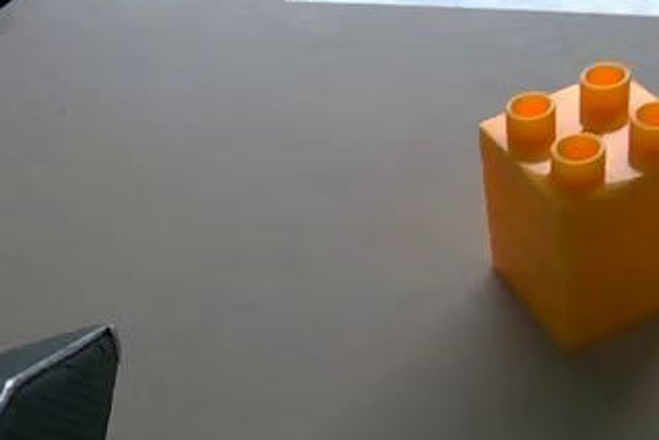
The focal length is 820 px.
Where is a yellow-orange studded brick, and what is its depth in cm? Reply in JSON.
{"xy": [595, 199], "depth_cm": 15.7}
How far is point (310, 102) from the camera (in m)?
0.288
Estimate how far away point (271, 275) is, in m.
0.218
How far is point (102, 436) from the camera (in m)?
0.096
